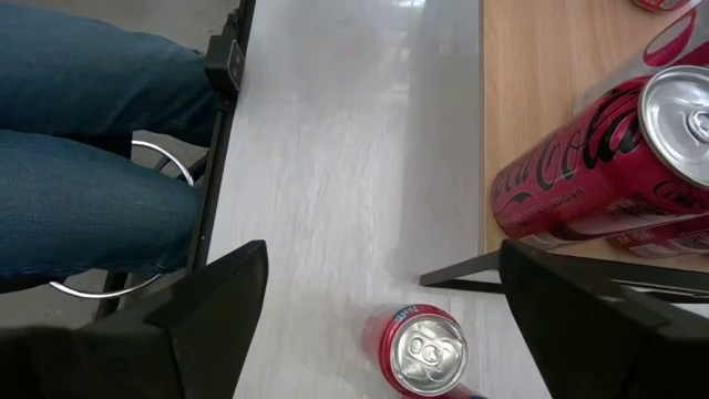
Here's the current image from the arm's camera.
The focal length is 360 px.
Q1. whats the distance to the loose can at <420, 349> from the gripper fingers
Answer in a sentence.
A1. The loose can at <420, 349> lies roughly 16.0 cm from the fingertips.

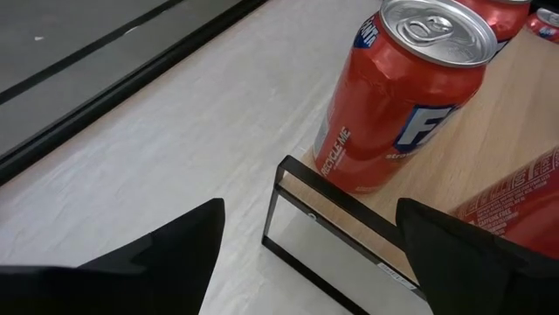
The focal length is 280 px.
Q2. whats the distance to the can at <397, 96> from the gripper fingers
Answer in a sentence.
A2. The can at <397, 96> lies roughly 6.6 cm from the fingertips.

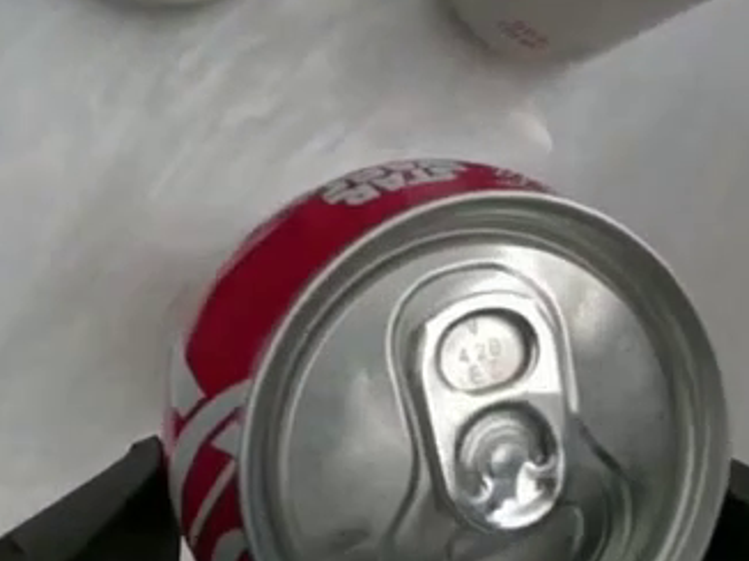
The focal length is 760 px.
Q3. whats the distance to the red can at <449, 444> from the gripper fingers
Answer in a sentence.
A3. The red can at <449, 444> lies roughly 3.4 cm from the fingertips.

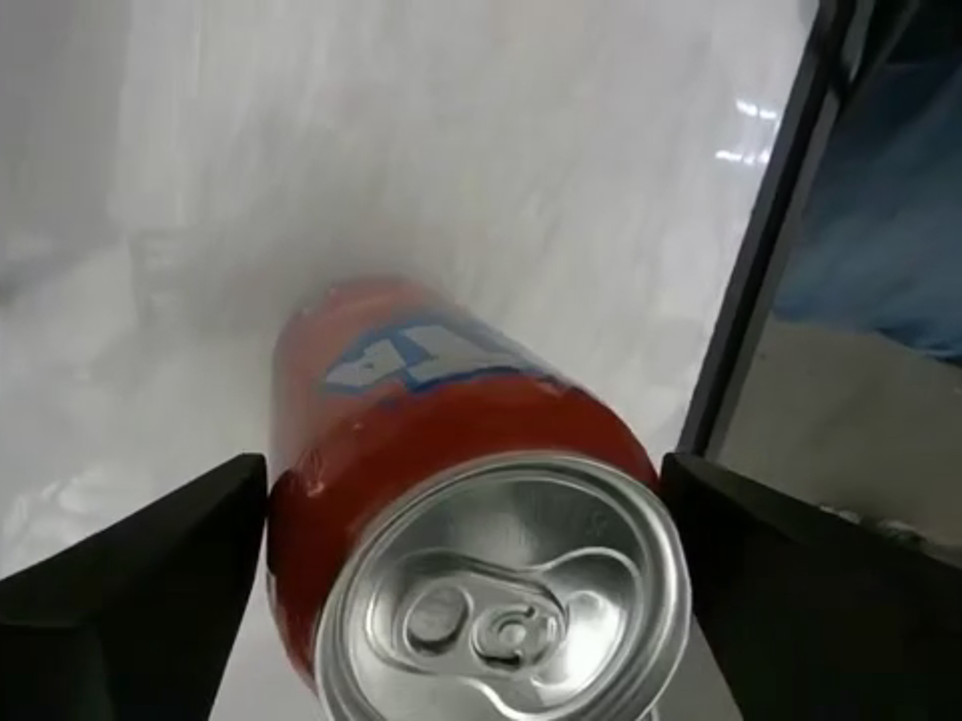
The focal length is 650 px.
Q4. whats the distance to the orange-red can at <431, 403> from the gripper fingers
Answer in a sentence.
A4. The orange-red can at <431, 403> lies roughly 2.6 cm from the fingertips.

